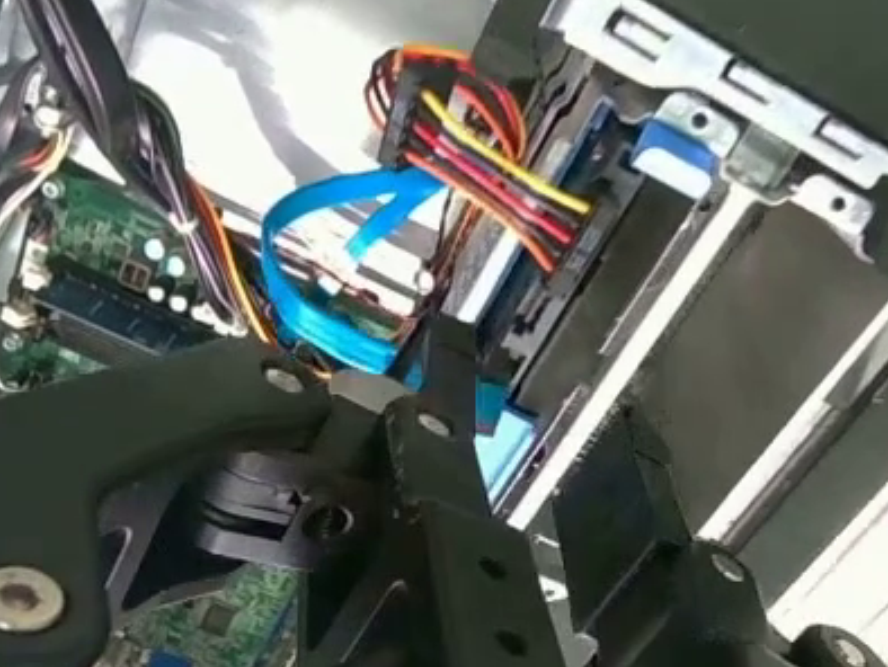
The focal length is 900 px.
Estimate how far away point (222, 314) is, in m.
0.322
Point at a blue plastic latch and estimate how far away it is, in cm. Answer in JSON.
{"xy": [668, 154], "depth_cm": 18.1}
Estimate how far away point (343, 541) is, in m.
0.107
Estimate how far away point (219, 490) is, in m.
0.097
